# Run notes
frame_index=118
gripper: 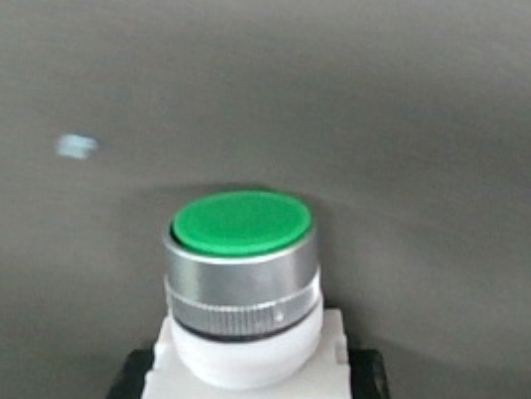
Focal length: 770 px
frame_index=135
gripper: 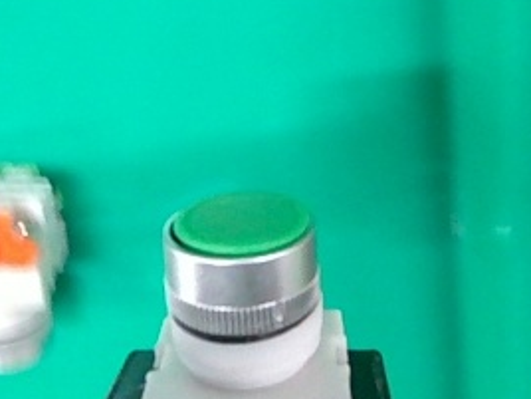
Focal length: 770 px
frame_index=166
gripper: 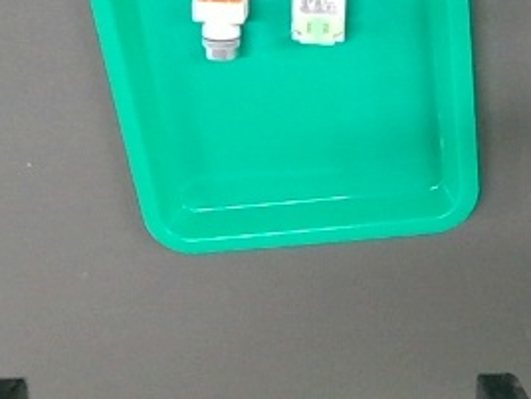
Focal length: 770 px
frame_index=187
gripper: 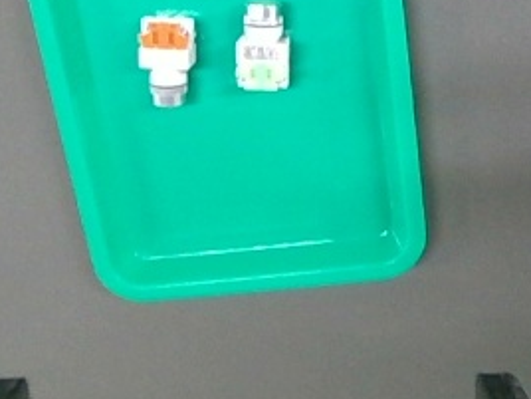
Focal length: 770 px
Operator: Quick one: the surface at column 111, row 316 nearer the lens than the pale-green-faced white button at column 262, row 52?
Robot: no
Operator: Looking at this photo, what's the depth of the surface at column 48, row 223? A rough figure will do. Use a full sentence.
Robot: Seen from the camera, the surface at column 48, row 223 lies at a depth of 25 inches.
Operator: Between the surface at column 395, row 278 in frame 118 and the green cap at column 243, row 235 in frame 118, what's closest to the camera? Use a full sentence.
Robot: From the camera's viewpoint, the closer of the surface at column 395, row 278 in frame 118 and the green cap at column 243, row 235 in frame 118 is the green cap at column 243, row 235 in frame 118.
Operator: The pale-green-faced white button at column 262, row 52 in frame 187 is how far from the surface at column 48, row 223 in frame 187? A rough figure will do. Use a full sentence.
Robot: The vector from the surface at column 48, row 223 in frame 187 to the pale-green-faced white button at column 262, row 52 in frame 187 has a length of 9 inches.
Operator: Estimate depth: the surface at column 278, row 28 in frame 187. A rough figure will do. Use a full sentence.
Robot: From the look of it, the surface at column 278, row 28 in frame 187 is 21 inches from the camera.
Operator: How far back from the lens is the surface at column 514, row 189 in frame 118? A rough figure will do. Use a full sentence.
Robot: The surface at column 514, row 189 in frame 118 appears at a camera distance of 6 inches.
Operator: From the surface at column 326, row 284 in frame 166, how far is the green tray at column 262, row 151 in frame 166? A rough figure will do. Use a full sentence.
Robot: The distance from the surface at column 326, row 284 in frame 166 to the green tray at column 262, row 151 in frame 166 is 5 inches.
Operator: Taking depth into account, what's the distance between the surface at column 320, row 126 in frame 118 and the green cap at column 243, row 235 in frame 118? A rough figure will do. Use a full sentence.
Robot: The distance of the surface at column 320, row 126 in frame 118 from the green cap at column 243, row 235 in frame 118 is about 1 inch.
